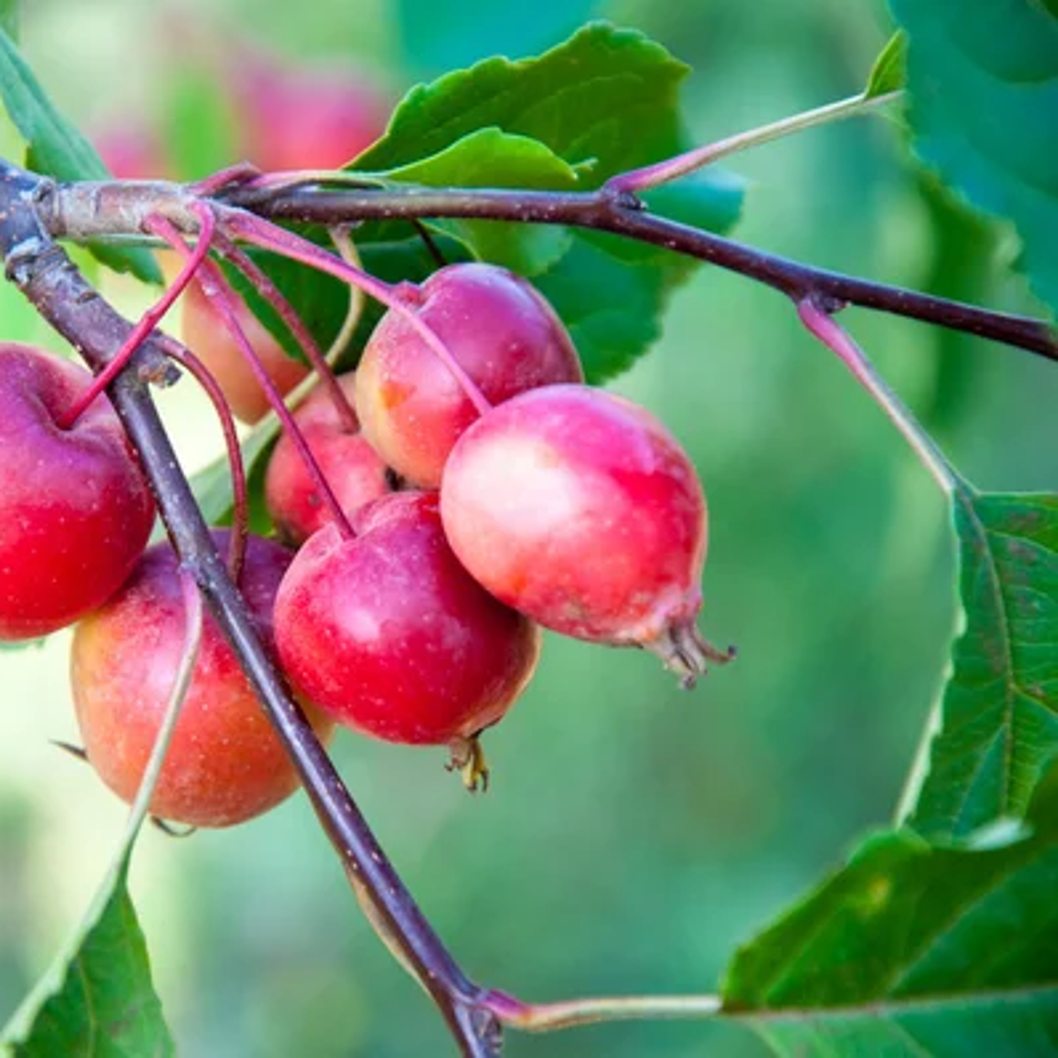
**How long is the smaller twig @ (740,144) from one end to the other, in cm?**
3

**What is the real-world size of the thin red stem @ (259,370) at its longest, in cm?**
4

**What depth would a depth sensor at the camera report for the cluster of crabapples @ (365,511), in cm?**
27

